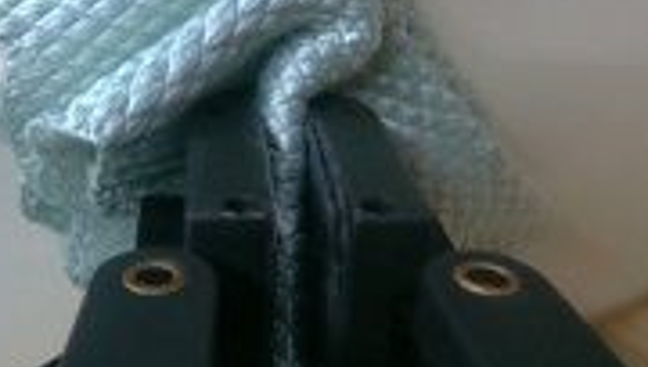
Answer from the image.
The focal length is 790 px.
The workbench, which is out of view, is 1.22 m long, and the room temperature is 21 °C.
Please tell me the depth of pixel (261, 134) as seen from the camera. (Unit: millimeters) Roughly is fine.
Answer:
about 92 millimetres
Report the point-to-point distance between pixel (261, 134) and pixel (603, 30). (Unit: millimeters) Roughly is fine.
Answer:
about 78 millimetres
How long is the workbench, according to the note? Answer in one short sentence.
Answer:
The workbench is 1.22 m long.
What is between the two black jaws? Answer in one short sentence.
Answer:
A fold of pale blue-green cloth is between the two black jaws.
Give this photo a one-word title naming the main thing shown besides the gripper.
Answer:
Cloth
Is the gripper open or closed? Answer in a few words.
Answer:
Closed, pinching something
